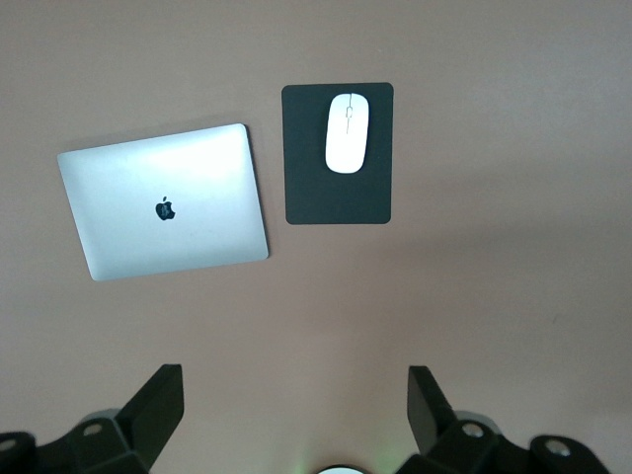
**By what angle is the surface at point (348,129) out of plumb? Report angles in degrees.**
88

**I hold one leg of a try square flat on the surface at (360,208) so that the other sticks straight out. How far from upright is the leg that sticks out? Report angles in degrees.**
0

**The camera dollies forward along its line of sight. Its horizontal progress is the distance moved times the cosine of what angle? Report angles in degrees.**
78

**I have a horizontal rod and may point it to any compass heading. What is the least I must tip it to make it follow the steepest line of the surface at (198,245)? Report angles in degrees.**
1

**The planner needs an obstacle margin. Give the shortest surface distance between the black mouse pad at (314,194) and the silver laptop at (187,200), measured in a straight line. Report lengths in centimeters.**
3.7

